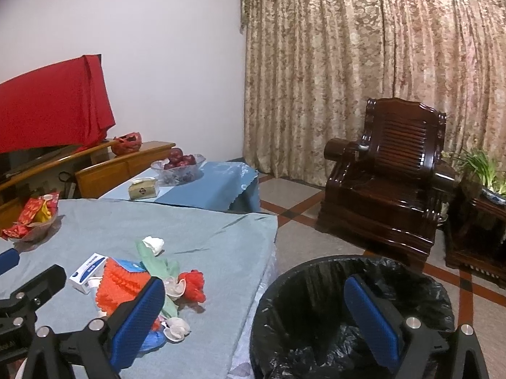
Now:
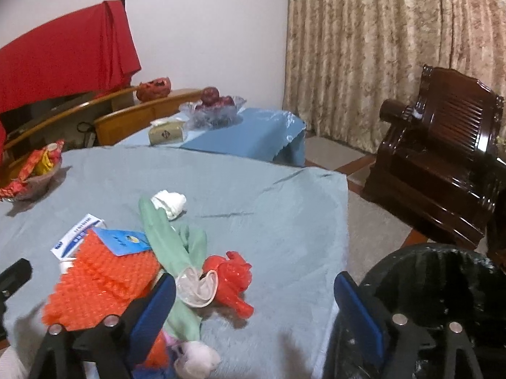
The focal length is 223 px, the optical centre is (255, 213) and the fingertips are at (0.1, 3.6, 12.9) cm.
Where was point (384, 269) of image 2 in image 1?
[289, 275]
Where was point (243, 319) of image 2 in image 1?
[202, 308]
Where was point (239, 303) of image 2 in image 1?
[198, 294]
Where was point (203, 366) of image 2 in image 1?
[180, 329]
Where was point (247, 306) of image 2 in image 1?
[202, 295]
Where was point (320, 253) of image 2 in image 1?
[247, 268]
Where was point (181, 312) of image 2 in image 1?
[167, 301]
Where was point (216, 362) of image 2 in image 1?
[187, 329]
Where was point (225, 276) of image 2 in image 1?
[190, 281]
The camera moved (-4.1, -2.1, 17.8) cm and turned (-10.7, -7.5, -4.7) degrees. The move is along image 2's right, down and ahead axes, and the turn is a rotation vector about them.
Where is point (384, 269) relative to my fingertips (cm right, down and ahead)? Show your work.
Match in image 1: (289, 275)
Lens distortion: too large to triangulate
Estimated depth ≈ 22.5 cm
Right of the camera ≈ 15.2 cm
Down from the camera ≈ 6.6 cm
From the fingertips = (right, down, depth) - fingertips = (15.2, 6.6, 22.5) - (0.1, 3.6, 12.9) = (15.1, 3.0, 9.6) cm
Between the fingers? no
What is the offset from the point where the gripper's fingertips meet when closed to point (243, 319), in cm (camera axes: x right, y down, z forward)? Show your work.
Match in image 1: (202, 308)
Lens distortion: small
With the camera's turn undone = (202, 308) rotated by (10.7, 7.5, 4.7) degrees = (229, 257)
Shift in y = 257 - 319 = -62 px
Pixels from centre = 257 - 213 = 44 px
Depth = (focal length * move down - pixels from centre * move ahead) / shift = (223 * (-2.1) - 44 * 17.8) / (-62) = (-468.3 - 783.2) / (-62) = -1251.5 / (-62) = 20.2 cm
Right of the camera ≈ -1.1 cm
Down from the camera ≈ 10.5 cm
From the fingertips = (right, down, depth) - fingertips = (-1.1, 10.5, 20.2) - (0.1, 3.6, 12.9) = (-1.2, 6.9, 7.3) cm
Between the fingers? no
